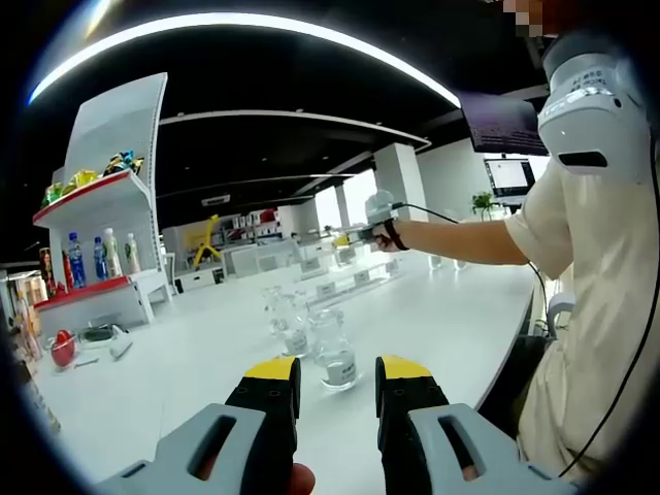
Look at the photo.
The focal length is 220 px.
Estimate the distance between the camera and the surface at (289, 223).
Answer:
around 5.76 m
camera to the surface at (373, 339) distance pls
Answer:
around 0.32 m
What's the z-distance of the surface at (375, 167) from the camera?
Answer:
around 5.26 m
